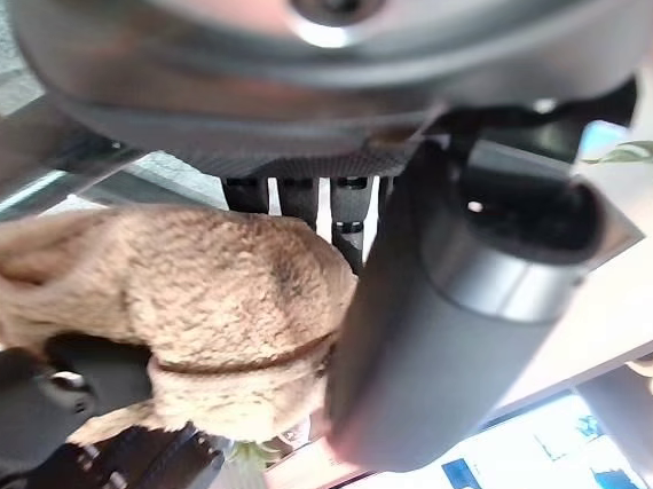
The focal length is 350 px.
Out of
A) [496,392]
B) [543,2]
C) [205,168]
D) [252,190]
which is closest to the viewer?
[543,2]

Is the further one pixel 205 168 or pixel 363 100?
pixel 205 168

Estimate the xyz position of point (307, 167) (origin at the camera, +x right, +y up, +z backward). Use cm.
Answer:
(-0.5, 2.0, -9.2)

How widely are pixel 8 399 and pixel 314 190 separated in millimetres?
107

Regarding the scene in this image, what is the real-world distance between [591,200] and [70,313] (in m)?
0.126

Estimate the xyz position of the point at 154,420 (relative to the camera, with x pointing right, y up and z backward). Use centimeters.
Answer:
(-5.3, -5.4, -10.3)

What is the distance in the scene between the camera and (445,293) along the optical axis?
0.050 m

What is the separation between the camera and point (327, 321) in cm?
11.0

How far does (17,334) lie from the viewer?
3.92 inches

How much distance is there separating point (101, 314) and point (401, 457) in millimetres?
90

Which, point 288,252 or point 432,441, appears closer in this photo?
point 432,441

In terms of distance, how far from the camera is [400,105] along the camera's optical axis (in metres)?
0.051

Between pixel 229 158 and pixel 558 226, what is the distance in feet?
0.231

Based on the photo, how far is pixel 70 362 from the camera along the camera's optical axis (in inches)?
3.75

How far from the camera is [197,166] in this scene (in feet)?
0.298

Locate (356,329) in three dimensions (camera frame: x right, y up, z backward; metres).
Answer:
(0.006, -0.017, -0.070)

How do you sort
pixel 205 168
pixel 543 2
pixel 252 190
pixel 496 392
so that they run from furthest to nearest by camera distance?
pixel 252 190
pixel 205 168
pixel 496 392
pixel 543 2

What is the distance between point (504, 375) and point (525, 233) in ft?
0.082

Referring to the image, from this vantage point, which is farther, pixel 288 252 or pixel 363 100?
pixel 288 252

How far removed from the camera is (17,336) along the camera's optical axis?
9.9 centimetres

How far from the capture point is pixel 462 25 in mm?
43

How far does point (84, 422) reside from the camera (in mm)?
92
